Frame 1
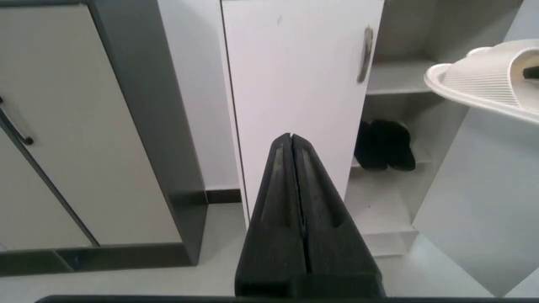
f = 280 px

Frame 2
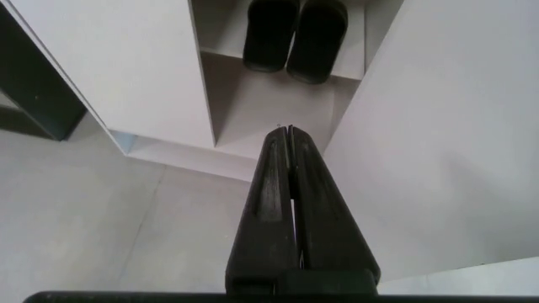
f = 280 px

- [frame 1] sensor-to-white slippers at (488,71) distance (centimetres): 29
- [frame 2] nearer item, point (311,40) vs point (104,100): point (311,40)
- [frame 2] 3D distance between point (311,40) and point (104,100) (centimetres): 46
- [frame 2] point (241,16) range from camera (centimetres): 53
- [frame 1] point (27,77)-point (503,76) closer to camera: point (503,76)
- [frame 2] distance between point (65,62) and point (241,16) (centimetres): 35
